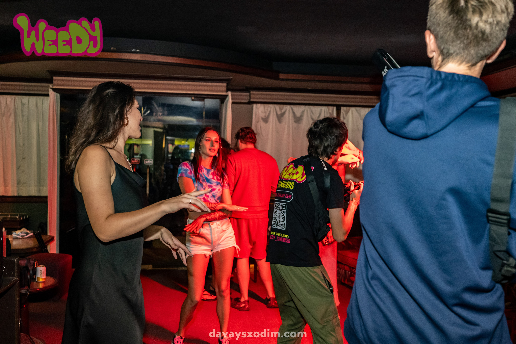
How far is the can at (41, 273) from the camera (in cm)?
388.0
